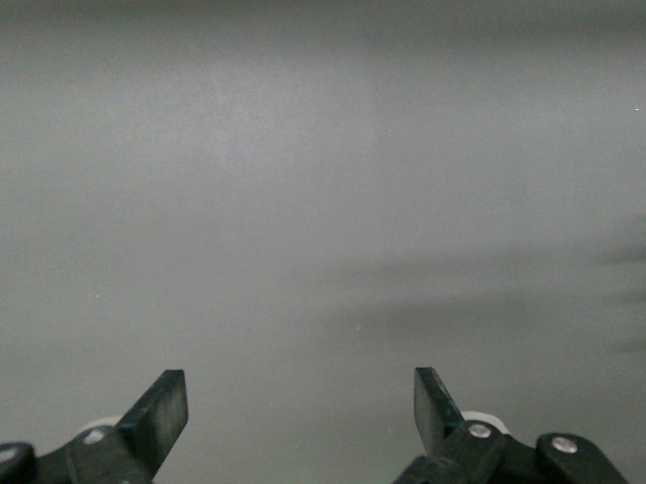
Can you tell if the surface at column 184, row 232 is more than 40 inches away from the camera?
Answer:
no
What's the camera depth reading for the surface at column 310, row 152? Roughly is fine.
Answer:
approx. 21 inches
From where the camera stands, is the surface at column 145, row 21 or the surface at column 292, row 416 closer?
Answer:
the surface at column 145, row 21
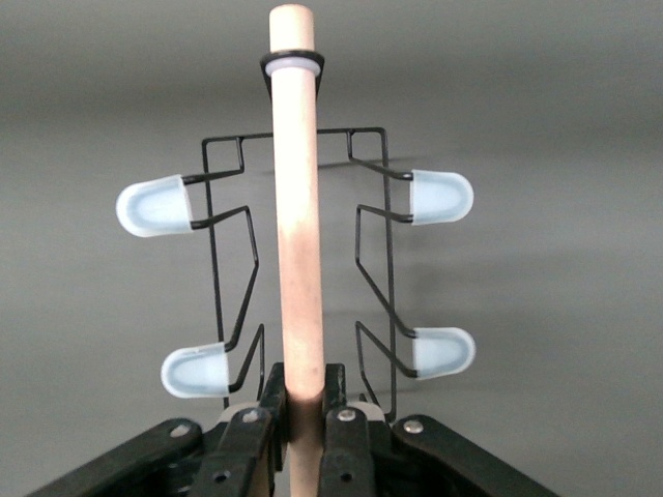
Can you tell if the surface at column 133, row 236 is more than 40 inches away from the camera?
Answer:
no
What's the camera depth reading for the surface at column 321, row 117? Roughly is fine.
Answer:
approx. 15 inches
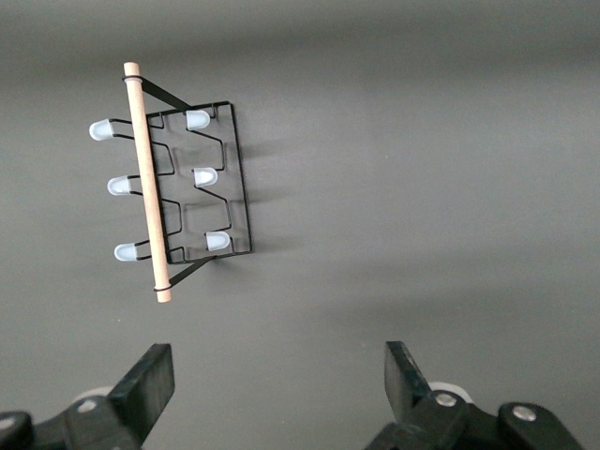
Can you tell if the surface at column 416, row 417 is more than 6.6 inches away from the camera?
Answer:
no
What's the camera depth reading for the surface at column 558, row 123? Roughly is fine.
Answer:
approx. 21 inches
